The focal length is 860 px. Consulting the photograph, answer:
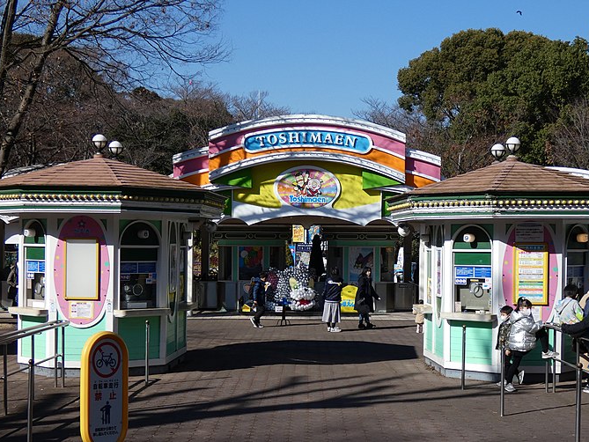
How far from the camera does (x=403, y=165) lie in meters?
24.5

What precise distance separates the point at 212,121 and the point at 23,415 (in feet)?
126

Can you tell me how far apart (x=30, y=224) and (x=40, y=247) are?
16.3 inches

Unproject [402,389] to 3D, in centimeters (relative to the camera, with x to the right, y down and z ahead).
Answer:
(164, 255, 1300)

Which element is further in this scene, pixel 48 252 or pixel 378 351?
pixel 378 351

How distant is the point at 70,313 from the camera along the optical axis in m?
13.6

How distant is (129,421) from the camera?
1042 cm

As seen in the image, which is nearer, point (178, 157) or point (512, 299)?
point (512, 299)

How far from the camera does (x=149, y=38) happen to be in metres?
23.0

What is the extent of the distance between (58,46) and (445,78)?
3387 centimetres

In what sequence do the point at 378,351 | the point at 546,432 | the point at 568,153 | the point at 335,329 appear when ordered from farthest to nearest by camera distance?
1. the point at 568,153
2. the point at 335,329
3. the point at 378,351
4. the point at 546,432

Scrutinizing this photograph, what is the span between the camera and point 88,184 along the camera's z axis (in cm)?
1296

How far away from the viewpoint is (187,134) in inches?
1846

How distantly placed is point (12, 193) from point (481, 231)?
7.32 meters

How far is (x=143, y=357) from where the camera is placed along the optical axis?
45.3ft

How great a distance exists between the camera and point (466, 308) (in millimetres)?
14095

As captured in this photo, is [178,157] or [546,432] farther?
[178,157]

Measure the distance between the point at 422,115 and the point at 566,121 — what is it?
10991 mm

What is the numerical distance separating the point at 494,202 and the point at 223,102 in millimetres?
40686

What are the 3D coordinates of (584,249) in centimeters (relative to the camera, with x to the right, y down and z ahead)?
(478, 47, 1414)

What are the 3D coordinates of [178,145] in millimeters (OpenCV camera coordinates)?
(-6142, -3981, 45778)

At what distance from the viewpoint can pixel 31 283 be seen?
47.1 ft

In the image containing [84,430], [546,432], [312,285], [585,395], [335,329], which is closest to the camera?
[84,430]
